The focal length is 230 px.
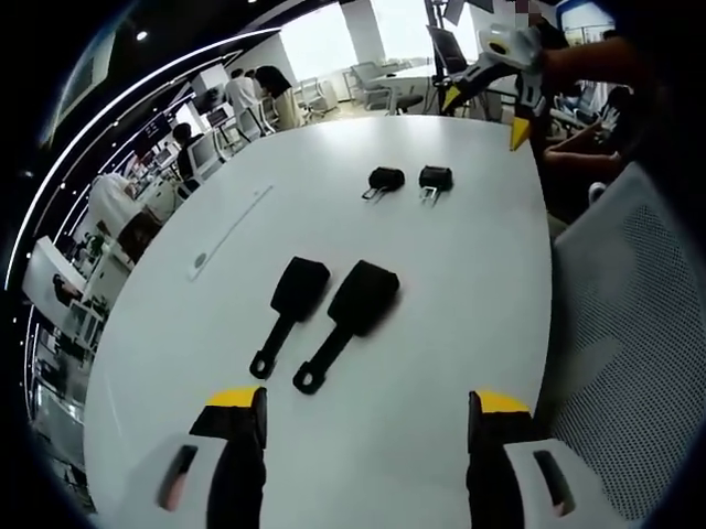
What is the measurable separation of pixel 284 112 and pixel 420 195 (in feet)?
12.790

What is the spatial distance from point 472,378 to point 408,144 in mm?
485

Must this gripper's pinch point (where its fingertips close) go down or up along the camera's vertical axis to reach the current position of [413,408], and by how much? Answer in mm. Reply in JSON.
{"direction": "down", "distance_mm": 56}

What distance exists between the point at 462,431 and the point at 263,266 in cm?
33.6

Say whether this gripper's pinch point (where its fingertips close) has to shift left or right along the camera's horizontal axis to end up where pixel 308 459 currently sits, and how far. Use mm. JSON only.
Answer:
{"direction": "left", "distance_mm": 58}

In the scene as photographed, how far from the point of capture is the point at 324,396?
20.9cm

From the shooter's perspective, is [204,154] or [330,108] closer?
[204,154]

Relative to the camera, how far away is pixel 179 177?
1.888 m

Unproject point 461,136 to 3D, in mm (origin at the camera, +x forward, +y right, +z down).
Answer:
(452, 235, -352)

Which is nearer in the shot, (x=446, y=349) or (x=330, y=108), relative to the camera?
(x=446, y=349)

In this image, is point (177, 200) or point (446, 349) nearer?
point (446, 349)

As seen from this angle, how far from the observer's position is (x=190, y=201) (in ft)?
2.217

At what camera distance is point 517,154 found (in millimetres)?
371

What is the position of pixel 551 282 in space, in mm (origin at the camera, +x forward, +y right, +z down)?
(212, 220, 2)

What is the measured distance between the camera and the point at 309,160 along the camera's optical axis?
52.6cm

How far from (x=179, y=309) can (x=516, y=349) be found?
0.524 metres

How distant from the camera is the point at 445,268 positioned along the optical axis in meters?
0.259

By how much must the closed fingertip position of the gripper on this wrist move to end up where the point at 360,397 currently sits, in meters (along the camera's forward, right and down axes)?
(0.086, -0.008, 0.051)

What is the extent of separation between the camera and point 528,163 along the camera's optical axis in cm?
34.6

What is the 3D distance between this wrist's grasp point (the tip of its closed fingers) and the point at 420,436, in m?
0.105

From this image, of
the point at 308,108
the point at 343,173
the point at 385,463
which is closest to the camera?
the point at 385,463

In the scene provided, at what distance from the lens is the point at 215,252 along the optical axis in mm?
398

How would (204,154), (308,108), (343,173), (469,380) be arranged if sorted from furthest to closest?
(308,108), (204,154), (343,173), (469,380)

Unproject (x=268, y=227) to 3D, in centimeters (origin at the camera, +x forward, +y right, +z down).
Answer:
(39.1, -17.5, -9.7)

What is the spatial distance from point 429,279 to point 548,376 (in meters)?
0.176

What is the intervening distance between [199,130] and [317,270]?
4201mm

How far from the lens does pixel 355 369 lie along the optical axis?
8.60 inches
